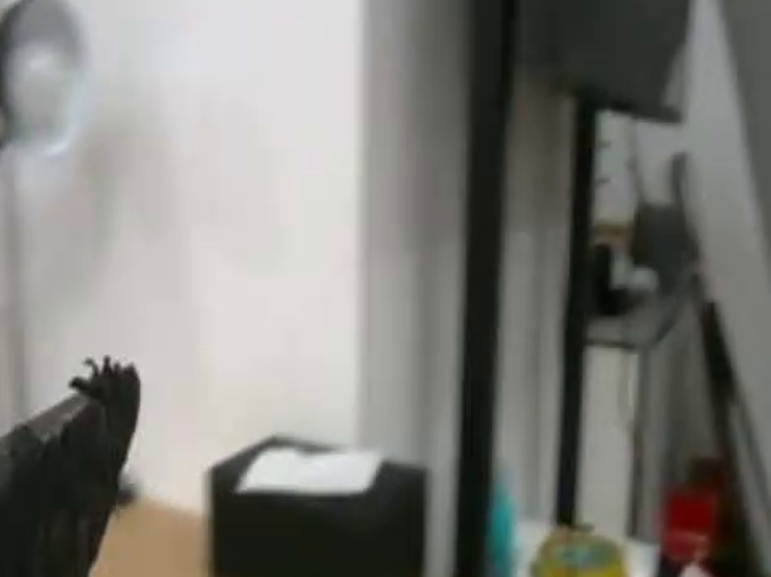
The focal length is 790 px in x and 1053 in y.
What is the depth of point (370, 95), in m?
0.853
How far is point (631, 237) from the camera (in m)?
2.479
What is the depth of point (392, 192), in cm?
91.5
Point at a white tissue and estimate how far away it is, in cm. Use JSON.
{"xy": [281, 471], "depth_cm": 81.2}
